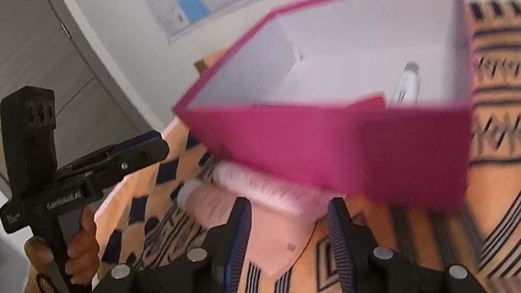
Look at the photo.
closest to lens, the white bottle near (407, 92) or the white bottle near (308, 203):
The white bottle near (308, 203).
